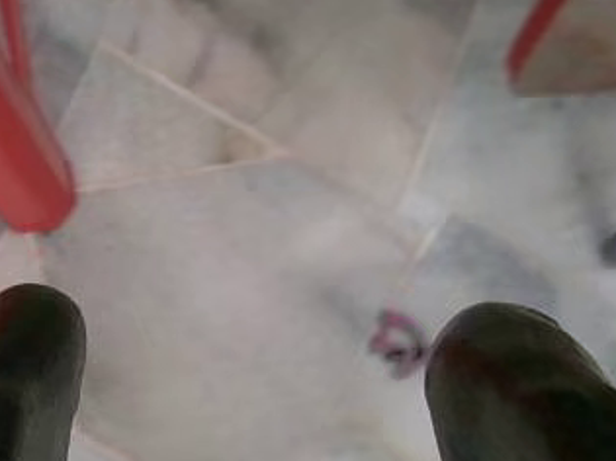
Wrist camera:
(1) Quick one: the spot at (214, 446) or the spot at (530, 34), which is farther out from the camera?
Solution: The spot at (214, 446)
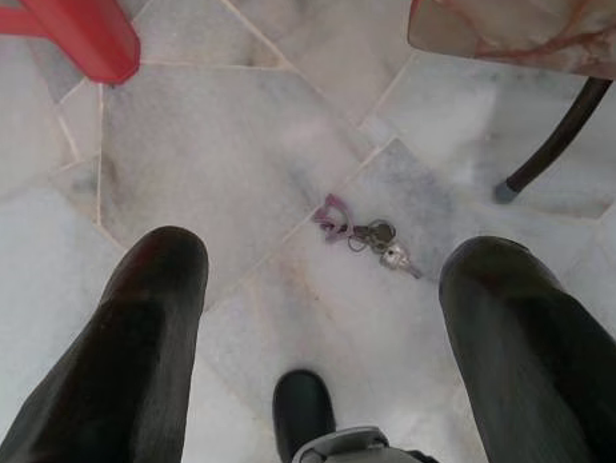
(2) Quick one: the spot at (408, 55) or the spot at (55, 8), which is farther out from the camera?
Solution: The spot at (408, 55)
